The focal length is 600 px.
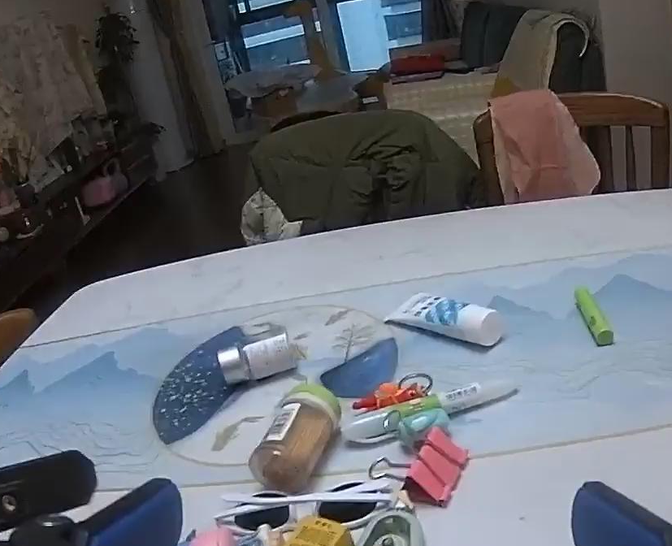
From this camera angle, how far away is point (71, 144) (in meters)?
3.994

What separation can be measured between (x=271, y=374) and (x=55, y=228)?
3.276m

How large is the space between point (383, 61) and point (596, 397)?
500.5 centimetres

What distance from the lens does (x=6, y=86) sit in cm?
332.6

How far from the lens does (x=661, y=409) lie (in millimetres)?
410

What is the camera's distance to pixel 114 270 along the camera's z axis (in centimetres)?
335.3

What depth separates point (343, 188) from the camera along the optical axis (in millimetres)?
1539

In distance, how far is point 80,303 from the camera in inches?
34.89

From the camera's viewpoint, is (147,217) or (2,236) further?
(147,217)

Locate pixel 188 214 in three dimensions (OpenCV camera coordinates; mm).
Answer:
(-974, -394, 3926)

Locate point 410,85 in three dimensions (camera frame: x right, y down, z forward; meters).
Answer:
(0.349, -0.916, 2.846)

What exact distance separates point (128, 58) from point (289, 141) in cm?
381.1

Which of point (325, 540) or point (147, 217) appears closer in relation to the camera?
point (325, 540)

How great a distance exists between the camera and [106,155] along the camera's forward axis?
4.231 metres

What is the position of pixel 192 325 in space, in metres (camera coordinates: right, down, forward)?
(-0.173, 0.061, 0.720)

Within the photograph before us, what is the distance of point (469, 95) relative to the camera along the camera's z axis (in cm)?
273.3

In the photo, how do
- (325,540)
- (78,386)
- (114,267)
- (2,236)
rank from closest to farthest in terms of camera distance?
(325,540)
(78,386)
(2,236)
(114,267)

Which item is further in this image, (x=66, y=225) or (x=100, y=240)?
(x=100, y=240)

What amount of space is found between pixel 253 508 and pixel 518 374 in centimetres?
24.7

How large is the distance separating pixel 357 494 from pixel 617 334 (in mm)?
286

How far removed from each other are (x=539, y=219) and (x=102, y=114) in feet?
14.212

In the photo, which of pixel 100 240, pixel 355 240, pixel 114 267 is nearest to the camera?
pixel 355 240

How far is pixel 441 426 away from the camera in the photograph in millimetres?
435
